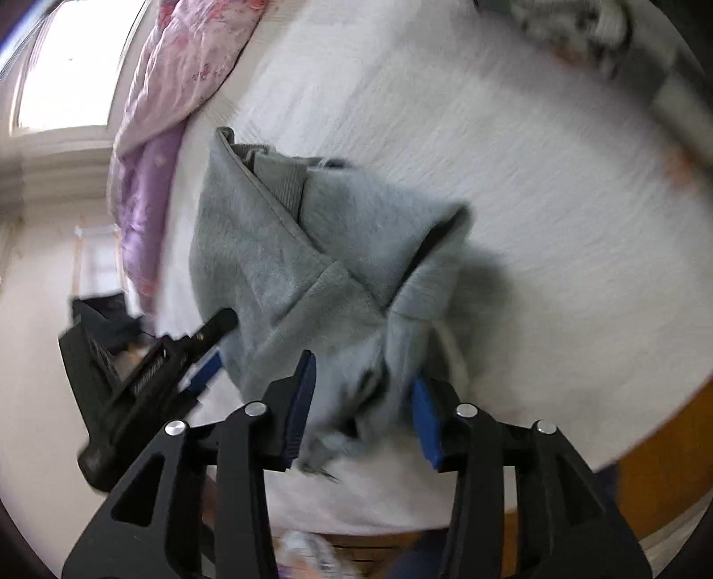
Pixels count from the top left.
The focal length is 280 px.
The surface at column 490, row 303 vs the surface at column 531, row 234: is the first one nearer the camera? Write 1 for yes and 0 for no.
0

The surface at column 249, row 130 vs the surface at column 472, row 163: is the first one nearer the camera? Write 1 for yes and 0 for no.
0

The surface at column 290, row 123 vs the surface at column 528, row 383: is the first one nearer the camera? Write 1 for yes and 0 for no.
0

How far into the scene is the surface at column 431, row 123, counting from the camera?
Around 17.9 cm.

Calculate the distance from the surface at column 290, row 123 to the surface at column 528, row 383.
Around 36.0 cm.

